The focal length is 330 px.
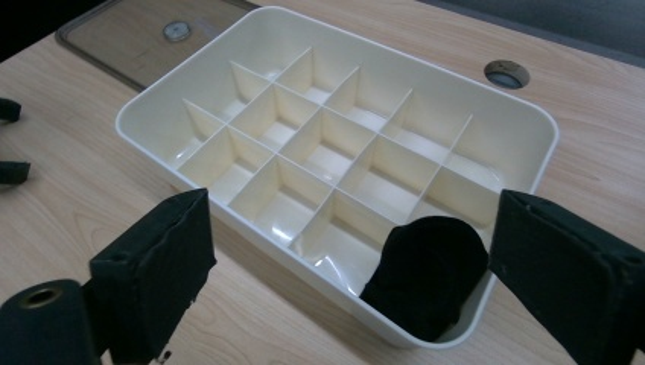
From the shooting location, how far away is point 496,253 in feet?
0.290

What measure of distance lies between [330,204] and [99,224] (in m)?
0.211

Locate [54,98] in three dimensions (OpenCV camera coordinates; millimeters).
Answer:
(-315, -99, 386)

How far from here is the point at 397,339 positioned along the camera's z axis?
198mm

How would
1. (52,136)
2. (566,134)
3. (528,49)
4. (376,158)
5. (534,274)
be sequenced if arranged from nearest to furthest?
(534,274), (376,158), (566,134), (52,136), (528,49)

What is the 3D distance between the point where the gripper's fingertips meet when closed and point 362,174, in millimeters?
189

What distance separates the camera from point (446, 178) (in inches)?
10.29

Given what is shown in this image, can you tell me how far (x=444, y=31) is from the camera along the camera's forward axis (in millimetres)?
423

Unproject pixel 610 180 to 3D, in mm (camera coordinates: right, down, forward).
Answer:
(261, -2, 296)

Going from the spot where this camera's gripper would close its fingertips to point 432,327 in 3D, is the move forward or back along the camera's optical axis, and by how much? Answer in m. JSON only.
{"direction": "forward", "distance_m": 0.081}

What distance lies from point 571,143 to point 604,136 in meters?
0.036

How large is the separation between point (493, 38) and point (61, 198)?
51.0 centimetres

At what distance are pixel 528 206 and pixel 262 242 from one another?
177 mm

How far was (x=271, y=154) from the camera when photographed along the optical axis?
0.901 feet

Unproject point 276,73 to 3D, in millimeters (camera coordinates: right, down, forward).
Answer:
(-53, -126, 383)

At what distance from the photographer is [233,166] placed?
321mm

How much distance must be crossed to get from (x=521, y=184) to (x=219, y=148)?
0.254m

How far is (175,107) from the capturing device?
0.306 metres

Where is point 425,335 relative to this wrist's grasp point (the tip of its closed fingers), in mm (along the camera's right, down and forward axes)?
(52, 83, 80)

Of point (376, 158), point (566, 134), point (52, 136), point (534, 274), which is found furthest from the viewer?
point (52, 136)

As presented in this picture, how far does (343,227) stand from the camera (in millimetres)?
282

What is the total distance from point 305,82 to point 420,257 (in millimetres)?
237

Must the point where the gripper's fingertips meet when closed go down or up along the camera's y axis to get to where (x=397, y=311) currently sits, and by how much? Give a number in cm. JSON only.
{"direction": "down", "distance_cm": 7.2}

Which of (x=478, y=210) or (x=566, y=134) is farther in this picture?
(x=566, y=134)

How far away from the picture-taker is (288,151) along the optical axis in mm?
283

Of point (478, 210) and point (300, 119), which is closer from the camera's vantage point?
point (478, 210)
